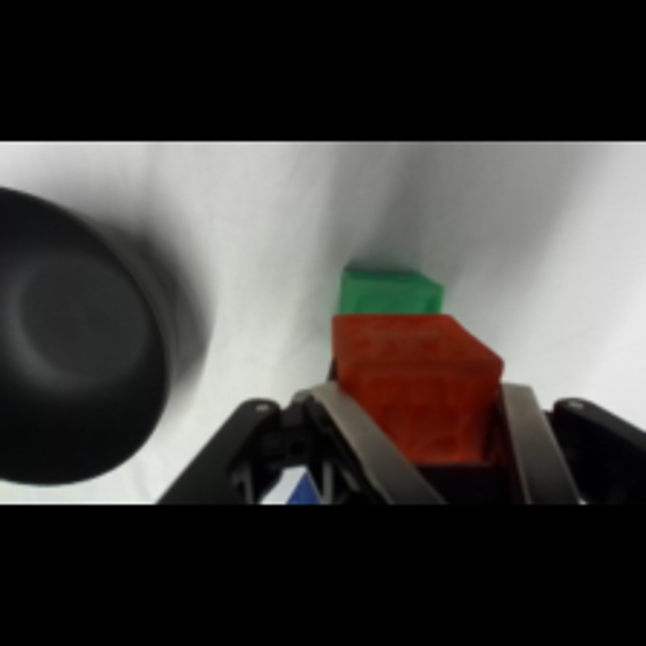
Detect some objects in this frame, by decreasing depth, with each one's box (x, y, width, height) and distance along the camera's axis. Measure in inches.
black bowl: [0, 190, 170, 295]; 10.3 in
green block: [340, 271, 104, 43]; 7.8 in

